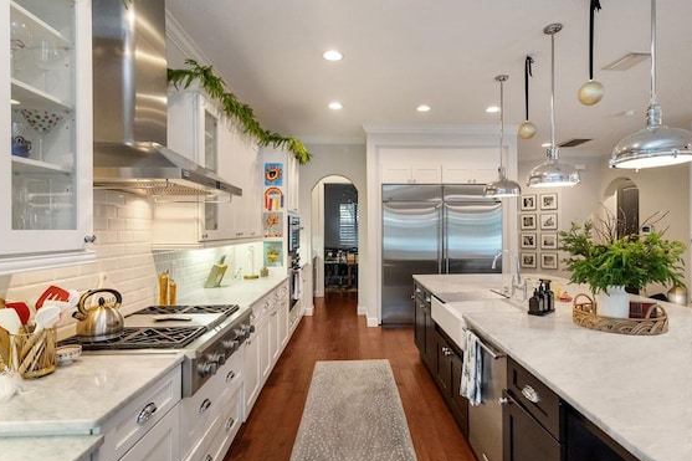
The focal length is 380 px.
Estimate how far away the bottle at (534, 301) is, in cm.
220.3
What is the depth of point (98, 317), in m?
1.712
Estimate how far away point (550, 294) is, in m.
2.279
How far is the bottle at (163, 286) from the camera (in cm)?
255.1
